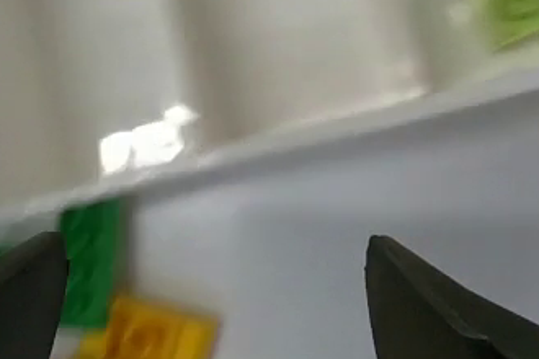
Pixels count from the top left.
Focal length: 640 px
By how much, and which way, is the white tray seen at 306,131 off to the side of the gripper?
a. left by 2.8 centimetres
b. right by 2.8 centimetres
b
In which direction and by how much should the end effector translate sideways to align with the dark green brick seen at 90,261?
a. right by 6.2 centimetres
b. left by 6.2 centimetres
b
